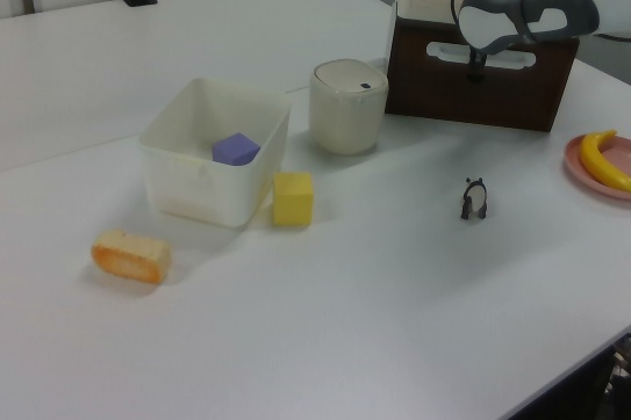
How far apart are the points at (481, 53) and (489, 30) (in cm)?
24.2
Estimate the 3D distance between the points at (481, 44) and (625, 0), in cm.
24.3
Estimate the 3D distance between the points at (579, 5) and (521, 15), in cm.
9.6
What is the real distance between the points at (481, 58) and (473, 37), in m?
0.214
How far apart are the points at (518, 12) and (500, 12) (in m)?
0.035
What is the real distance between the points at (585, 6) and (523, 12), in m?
0.097
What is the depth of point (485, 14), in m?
0.984
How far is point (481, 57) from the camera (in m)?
1.227
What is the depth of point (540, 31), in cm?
91.2
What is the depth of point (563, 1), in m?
0.858
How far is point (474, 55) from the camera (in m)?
1.232
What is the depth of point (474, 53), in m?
1.241
